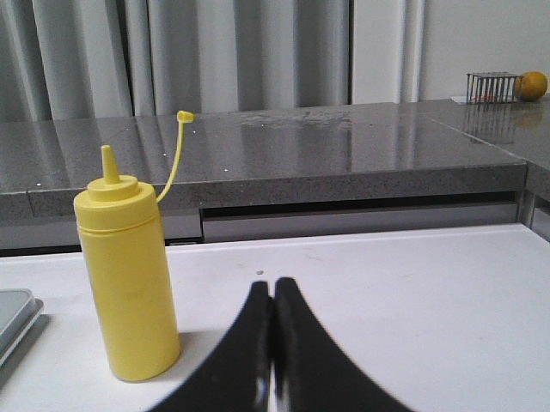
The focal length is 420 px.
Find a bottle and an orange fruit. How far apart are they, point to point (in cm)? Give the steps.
Bottle: pixel (121, 233), depth: about 31.9 cm
Orange fruit: pixel (531, 86), depth: about 101.1 cm
Offset across the image: about 78.2 cm
Depth offset = 101.1 - 31.9 = 69.2 cm
Straight-line distance = sqrt(offset across the image^2 + depth offset^2) = sqrt(78.2^2 + 69.2^2) = 104.4 cm
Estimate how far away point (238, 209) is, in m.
0.619
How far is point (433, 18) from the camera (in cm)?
108.9
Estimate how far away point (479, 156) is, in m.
0.621
